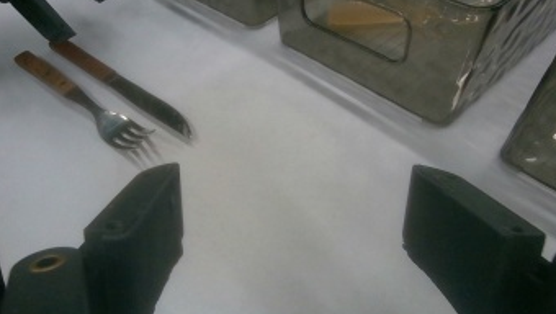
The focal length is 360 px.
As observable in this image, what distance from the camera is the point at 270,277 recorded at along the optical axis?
0.17 meters

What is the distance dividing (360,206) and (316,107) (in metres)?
0.08

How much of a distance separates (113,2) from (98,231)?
38.4 cm

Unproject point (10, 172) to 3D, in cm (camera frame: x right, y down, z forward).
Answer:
(-18.0, 1.1, 23.0)

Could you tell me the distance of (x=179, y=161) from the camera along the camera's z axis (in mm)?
223

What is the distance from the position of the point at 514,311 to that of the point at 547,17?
0.23 meters

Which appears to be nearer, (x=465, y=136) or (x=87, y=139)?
(x=465, y=136)

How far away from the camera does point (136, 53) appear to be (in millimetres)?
307

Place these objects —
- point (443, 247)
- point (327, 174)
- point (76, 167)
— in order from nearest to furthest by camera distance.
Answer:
point (443, 247) < point (327, 174) < point (76, 167)

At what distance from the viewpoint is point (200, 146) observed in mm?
229

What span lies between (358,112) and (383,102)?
0.02 meters

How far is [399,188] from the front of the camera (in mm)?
196

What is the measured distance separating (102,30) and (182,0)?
0.277 feet

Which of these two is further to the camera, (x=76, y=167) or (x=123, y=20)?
(x=123, y=20)

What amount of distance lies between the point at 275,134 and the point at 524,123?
0.433 ft

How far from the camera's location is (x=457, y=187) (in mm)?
86

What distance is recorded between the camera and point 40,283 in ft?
0.19

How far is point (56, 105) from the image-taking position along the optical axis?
27.1 centimetres

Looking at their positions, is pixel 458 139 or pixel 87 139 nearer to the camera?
pixel 458 139

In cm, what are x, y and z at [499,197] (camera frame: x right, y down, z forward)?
(11.4, 2.1, 18.7)

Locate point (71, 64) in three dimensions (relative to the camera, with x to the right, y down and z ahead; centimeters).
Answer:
(-18.2, -8.1, 30.4)

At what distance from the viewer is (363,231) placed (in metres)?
0.18

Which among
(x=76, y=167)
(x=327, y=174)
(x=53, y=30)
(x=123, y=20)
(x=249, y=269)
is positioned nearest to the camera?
(x=249, y=269)
